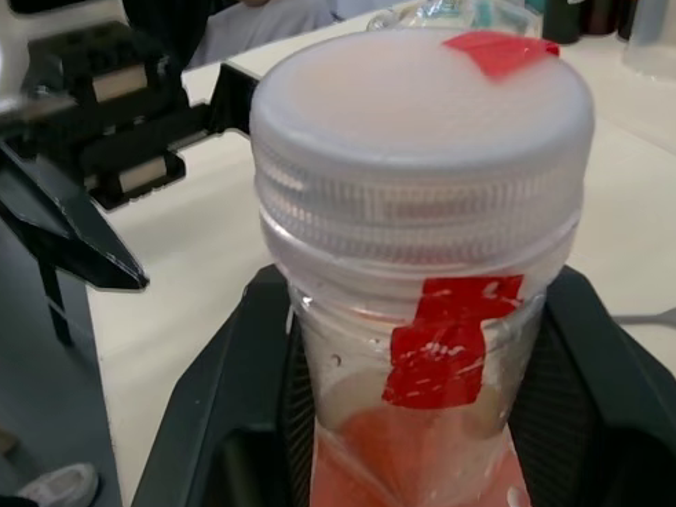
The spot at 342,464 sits 8.5 cm from the camera.
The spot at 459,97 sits 5.9 cm from the camera.
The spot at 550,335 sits 6.8 cm from the camera.
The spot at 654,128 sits 39.5 cm from the camera.
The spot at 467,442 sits 7.7 cm from the camera.
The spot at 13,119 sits 15.1 cm from the camera.
